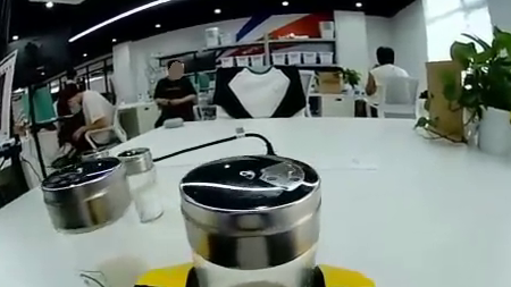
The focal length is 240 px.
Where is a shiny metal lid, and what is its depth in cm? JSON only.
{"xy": [251, 208], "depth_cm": 7.0}
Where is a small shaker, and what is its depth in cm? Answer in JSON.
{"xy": [137, 162], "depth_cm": 25.5}
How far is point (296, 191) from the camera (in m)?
0.078
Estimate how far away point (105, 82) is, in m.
4.906
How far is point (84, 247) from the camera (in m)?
0.093
